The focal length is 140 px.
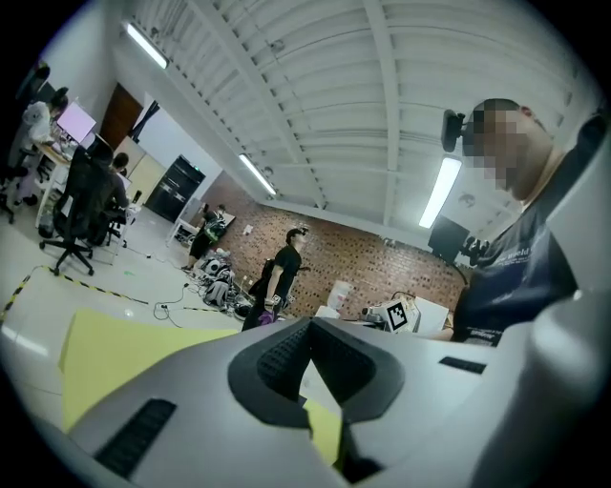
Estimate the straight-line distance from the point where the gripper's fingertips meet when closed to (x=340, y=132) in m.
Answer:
2.212

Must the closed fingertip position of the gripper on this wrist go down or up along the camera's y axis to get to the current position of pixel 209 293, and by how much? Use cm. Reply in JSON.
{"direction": "down", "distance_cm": 68.7}

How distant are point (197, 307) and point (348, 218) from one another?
3148 millimetres

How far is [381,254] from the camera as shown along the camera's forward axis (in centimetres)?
249.8

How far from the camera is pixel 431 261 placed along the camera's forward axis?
2.101 metres

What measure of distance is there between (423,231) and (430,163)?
1411 mm

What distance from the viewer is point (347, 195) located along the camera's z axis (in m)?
2.825

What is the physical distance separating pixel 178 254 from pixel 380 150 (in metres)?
4.653

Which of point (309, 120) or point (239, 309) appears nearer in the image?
point (309, 120)

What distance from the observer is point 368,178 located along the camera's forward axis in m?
2.143

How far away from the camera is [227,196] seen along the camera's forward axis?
5.620 meters

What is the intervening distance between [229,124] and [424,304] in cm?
457.6

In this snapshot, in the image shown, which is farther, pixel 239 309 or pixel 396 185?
pixel 239 309

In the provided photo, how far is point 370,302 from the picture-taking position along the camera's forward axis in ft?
7.362

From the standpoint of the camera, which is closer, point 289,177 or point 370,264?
point 370,264

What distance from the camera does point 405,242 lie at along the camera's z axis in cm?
240.2

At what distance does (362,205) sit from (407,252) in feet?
4.195

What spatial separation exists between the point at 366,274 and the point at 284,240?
2002 mm

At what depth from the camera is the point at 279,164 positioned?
2.624 metres

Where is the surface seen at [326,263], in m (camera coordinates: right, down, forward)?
(0.348, 0.358, 2.831)

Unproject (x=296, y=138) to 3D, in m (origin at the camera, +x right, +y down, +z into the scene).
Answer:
(-0.210, -1.736, 2.027)

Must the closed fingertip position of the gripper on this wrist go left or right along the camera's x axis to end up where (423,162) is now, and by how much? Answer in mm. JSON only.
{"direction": "right", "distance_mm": 1417}

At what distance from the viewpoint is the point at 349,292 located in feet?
8.034

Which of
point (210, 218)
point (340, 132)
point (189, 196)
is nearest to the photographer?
point (340, 132)

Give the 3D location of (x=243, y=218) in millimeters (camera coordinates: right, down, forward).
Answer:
(-2133, -876, 4440)

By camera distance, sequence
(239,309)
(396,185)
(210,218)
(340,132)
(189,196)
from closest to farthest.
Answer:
(340,132) → (396,185) → (239,309) → (210,218) → (189,196)

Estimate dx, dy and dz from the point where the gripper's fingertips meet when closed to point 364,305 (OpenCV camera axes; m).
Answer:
(0.920, 0.967, 2.157)
